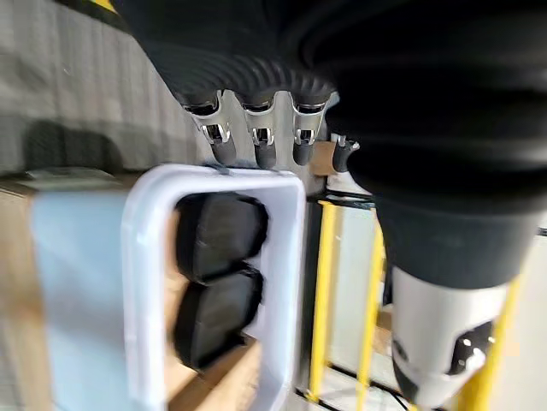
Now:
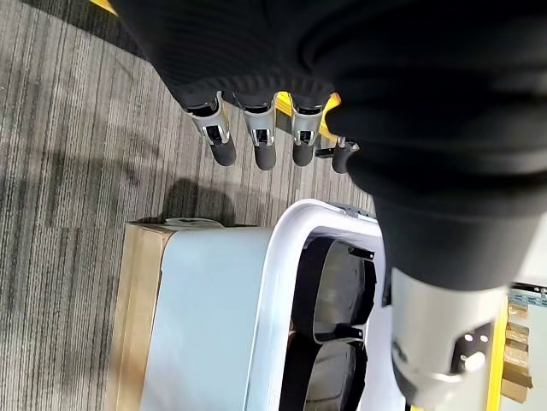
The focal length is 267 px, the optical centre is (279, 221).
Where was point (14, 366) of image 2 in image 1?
out of view
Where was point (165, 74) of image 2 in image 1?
on the gripper
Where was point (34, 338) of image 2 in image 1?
out of view
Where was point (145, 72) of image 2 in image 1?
out of view
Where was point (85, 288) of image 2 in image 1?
out of view
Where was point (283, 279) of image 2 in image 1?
[144, 247]
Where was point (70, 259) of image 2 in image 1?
out of view
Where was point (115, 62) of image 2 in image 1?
out of view
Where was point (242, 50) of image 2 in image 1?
on the gripper
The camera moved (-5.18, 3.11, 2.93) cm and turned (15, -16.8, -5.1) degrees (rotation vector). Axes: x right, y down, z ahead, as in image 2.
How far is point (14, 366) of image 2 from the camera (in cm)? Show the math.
Same point in image 1: out of view, so can't triangulate
Depth ≈ 48.5 cm
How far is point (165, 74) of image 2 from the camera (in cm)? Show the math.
Same point in image 1: it moves with the camera, so can't triangulate
Depth ≈ 8.3 cm
